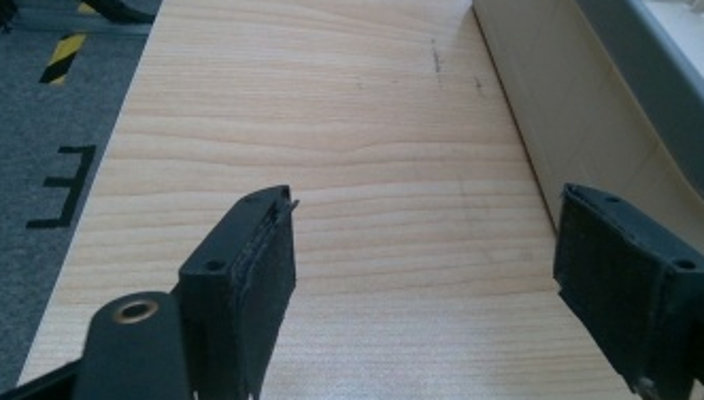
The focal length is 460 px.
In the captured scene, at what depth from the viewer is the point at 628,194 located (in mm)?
129

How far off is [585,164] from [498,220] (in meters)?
0.041

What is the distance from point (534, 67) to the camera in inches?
7.67

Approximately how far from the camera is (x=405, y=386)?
0.474 ft

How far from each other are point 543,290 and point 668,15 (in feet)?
0.819

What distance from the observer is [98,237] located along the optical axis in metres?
0.167

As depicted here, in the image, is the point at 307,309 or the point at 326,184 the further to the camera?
the point at 326,184

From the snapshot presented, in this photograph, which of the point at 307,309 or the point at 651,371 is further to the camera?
the point at 307,309

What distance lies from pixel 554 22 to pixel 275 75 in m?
0.128

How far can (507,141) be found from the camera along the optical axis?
215 mm

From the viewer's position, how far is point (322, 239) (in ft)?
0.571

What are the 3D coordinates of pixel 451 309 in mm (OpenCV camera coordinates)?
(35, 39, 161)

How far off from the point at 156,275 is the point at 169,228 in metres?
0.019

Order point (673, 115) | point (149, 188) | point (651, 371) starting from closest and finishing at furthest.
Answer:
point (651, 371) → point (673, 115) → point (149, 188)

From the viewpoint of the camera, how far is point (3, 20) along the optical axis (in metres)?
1.098

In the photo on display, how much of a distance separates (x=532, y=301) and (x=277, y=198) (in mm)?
115

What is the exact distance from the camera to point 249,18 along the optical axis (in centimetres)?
25.5

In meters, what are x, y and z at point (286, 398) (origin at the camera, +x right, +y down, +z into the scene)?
(-0.019, 0.059, 0.140)

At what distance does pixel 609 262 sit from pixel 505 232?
4.05 inches

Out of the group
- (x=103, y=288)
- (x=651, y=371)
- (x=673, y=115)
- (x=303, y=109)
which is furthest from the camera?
(x=303, y=109)

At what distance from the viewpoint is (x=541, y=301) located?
16.6 centimetres

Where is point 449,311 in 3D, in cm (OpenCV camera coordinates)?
(3.4, 3.9, 16.1)

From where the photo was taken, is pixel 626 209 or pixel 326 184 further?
pixel 326 184
